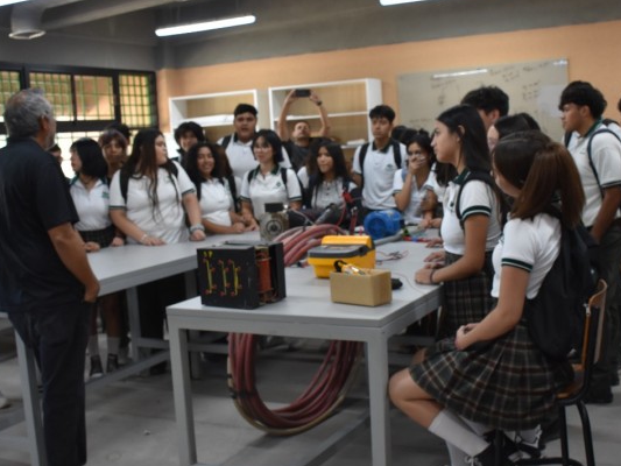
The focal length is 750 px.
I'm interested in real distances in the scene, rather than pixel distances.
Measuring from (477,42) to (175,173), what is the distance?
537cm

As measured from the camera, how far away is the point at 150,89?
11.2 meters

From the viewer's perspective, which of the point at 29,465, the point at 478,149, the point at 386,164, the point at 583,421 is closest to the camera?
the point at 583,421

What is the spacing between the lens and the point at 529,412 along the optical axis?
7.51ft

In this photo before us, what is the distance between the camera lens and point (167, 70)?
11.1 meters

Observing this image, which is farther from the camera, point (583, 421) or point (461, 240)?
point (461, 240)

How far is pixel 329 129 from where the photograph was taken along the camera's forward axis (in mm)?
9606

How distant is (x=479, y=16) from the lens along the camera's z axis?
8849mm

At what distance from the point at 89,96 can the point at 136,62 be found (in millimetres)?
1052

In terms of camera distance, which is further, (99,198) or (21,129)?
(99,198)

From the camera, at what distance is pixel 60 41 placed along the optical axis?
31.3 ft

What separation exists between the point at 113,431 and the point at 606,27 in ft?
22.4

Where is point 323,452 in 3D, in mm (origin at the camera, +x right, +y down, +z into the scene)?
(50, 856, 2950)

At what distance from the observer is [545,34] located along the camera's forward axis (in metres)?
8.48

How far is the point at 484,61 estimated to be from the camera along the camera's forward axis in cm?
885

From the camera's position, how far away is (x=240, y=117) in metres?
6.21

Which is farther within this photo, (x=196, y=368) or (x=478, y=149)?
(x=196, y=368)

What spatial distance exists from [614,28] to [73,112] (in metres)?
6.62

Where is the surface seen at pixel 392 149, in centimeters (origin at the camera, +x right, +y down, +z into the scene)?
(63, -64, 579)

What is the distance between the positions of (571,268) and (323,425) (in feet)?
5.86

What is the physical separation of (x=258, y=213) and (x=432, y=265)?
2.48 m

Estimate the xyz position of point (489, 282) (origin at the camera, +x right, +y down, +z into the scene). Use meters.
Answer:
(0.67, 0.18, 2.80)

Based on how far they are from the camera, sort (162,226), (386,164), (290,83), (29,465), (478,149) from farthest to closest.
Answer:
(290,83)
(386,164)
(162,226)
(29,465)
(478,149)
